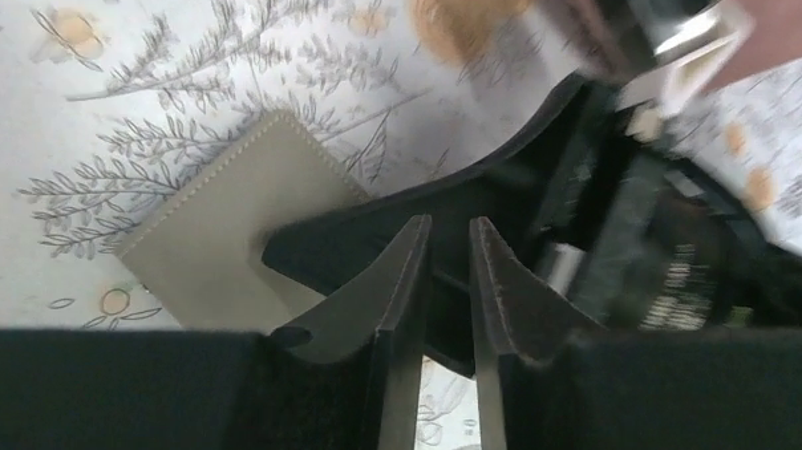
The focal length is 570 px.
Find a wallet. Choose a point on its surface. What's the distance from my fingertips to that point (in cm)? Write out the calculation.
Where the fingertips would meet: at (451, 228), depth ≈ 14.9 cm
Wallet: at (275, 182), depth ≈ 21.3 cm
Ahead = object depth - fingertip depth = 21.3 - 14.9 = 6.4 cm
Right of the fingertips ≈ -6.7 cm
Down from the fingertips ≈ -0.9 cm
Straight-line distance = sqrt(ahead^2 + right^2 + down^2) = sqrt(6.4^2 + (-6.7)^2 + (-0.9)^2) = 9.3 cm
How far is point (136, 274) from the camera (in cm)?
18.6
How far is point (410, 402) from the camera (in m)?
0.10
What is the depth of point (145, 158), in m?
0.20
